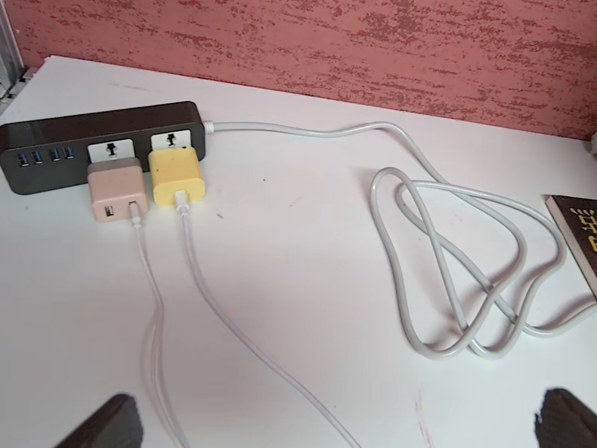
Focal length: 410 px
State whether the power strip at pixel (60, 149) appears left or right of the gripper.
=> Left.
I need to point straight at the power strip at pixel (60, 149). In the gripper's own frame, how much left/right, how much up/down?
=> 227 mm left / 45 mm down.
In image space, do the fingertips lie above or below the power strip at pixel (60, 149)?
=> Below.
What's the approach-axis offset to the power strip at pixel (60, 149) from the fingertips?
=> About 247 mm.
